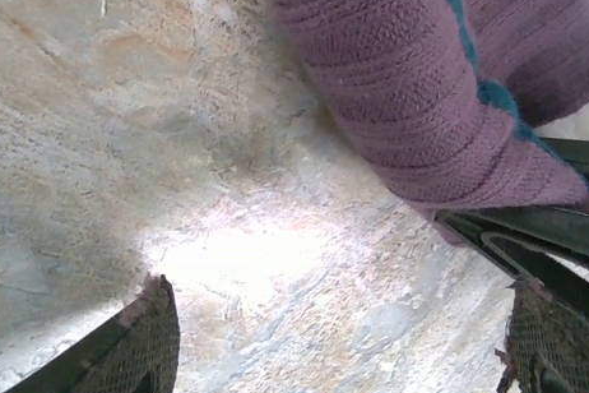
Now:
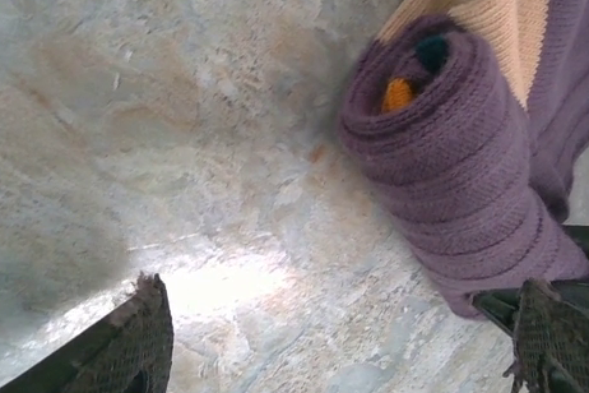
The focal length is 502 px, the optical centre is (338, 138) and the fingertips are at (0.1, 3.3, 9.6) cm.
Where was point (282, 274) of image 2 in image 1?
[301, 212]
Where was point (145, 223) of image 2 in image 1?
[151, 161]
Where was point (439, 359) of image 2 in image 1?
[473, 297]
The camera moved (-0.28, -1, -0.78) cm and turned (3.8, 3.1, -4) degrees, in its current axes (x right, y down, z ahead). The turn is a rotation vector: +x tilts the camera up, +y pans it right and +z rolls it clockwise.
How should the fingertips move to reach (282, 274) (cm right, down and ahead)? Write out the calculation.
Same point in image 1: (301, 212)
Lens distortion: small
With the camera's turn undone = (301, 212) rotated by (-3.8, -3.1, 4) degrees = (267, 243)
Parallax in y = 243 − 274 = -31 px
Pixels from centre = 243 − 138 = 105 px
Depth = (focal length × move down − pixels from centre × move ahead) ÷ parallax = (502 × (-1) − 105 × (-0.78)) ÷ (-31) = (-502 − (-81.9)) ÷ (-31) = -420.1 ÷ (-31) = 13.6 cm
Right of the camera = (x − centre x) × depth ÷ focal length = (282 − 338) × 13.6 ÷ 502 = -1.5 cm
Down from the camera = (y − centre y) × depth ÷ focal length = (274 − 138) × 13.6 ÷ 502 = 3.7 cm
Offset = (right, down, depth) − fingertips = (-1.5, 3.7, 13.6) − (0.1, 3.3, 9.6) = (-1.6, 0.4, 4.0) cm
Between the fingers? no
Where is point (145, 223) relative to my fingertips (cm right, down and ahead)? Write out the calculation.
Same point in image 1: (151, 161)
Lens distortion: small
With the camera's turn undone = (151, 161) rotated by (-3.8, -3.1, 4) degrees = (116, 181)
Parallax in y = 181 − 223 = -42 px
Pixels from centre = 181 − 138 = 43 px
Depth = (focal length × move down − pixels from centre × move ahead) ÷ parallax = (502 × (-1) − 43 × (-0.78)) ÷ (-42) = (-502 − (-33.54)) ÷ (-42) = -468.46 ÷ (-42) = 11.2 cm
Right of the camera = (x − centre x) × depth ÷ focal length = (145 − 338) × 11.2 ÷ 502 = -4.3 cm
Down from the camera = (y − centre y) × depth ÷ focal length = (223 − 138) × 11.2 ÷ 502 = 1.9 cm
Offset = (right, down, depth) − fingertips = (-4.3, 1.9, 11.2) − (0.1, 3.3, 9.6) = (-4.4, -1.4, 1.6) cm
Between the fingers? no
